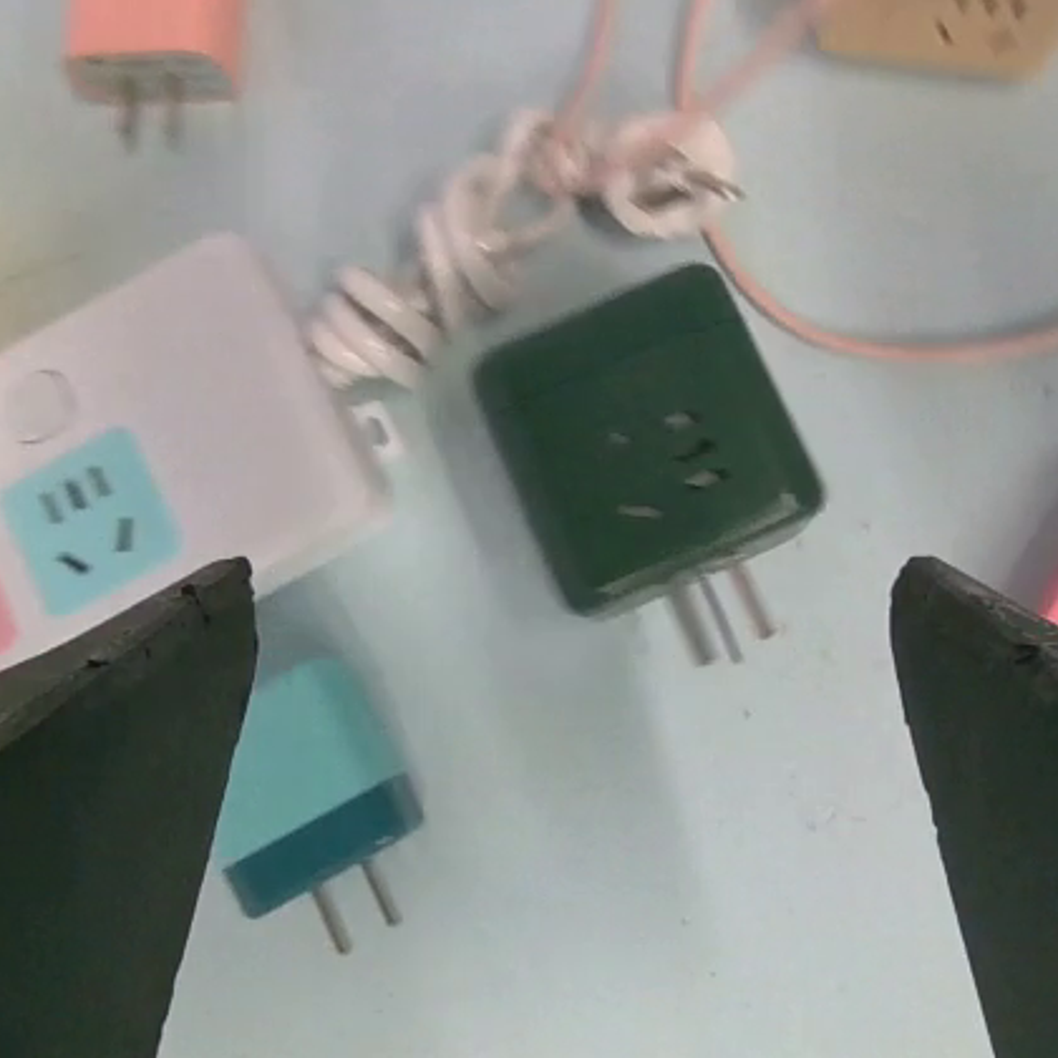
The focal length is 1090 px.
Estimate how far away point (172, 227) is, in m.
0.290
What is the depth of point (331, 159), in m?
0.290
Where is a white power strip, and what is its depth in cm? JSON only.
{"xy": [139, 452], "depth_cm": 24.8}
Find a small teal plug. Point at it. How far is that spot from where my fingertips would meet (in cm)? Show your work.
Where the fingertips would meet: pixel (570, 594), depth ≈ 14.9 cm
Small teal plug: pixel (318, 792), depth ≈ 23.5 cm
Forward = object depth - fingertip depth = 23.5 - 14.9 = 8.6 cm
Right of the fingertips ≈ -5.6 cm
Down from the fingertips ≈ 5.4 cm
Total distance = √(forward² + right² + down²) = √(8.6² + (-5.6)² + 5.4²) = 11.6 cm
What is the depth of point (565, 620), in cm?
26.4
